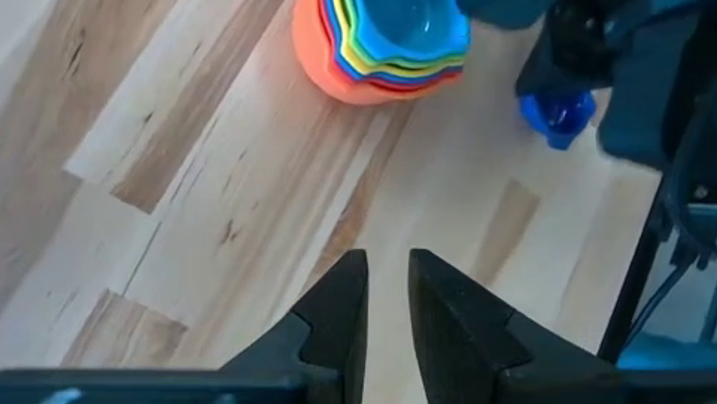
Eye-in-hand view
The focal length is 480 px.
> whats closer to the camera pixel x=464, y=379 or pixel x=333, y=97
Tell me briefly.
Pixel x=464, y=379 and pixel x=333, y=97 differ in depth, and the closer of them is pixel x=464, y=379.
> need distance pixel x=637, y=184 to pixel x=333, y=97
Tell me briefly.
A string stretched from pixel x=637, y=184 to pixel x=333, y=97 would measure 25.6 centimeters.
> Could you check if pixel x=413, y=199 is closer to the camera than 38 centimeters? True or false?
True.
